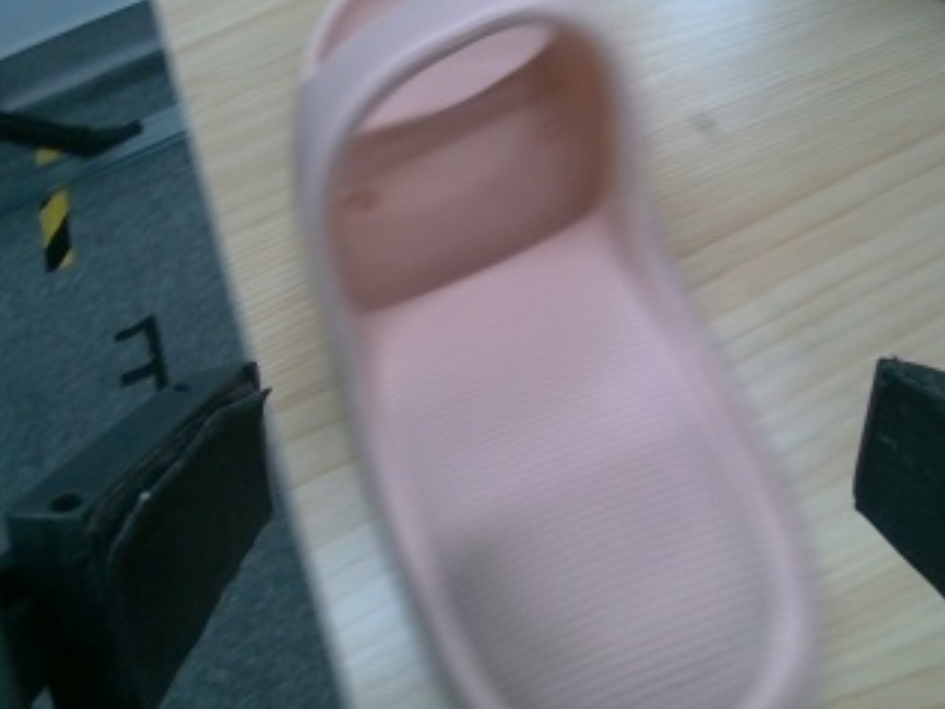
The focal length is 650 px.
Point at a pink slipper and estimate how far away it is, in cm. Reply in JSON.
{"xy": [590, 525], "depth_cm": 16.7}
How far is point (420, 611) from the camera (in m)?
0.16
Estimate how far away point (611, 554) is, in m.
0.16
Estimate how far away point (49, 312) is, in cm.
117.2
